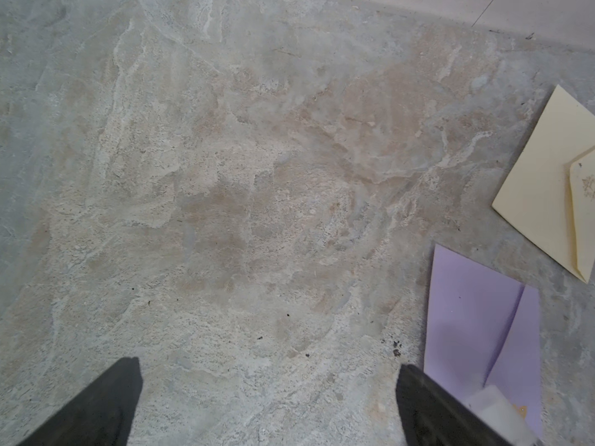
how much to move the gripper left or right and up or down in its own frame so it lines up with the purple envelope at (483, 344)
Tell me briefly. Move 19.0 centimetres right and 11.8 centimetres down.
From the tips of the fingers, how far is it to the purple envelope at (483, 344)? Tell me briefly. Around 24.7 centimetres to the purple envelope at (483, 344).
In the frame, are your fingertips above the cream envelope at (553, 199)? No.
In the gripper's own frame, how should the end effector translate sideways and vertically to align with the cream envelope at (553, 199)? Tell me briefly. Shift 31.5 centimetres right and 3.8 centimetres down.
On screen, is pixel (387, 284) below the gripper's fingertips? No.
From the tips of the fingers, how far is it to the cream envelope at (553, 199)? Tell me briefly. Around 38.2 centimetres to the cream envelope at (553, 199).
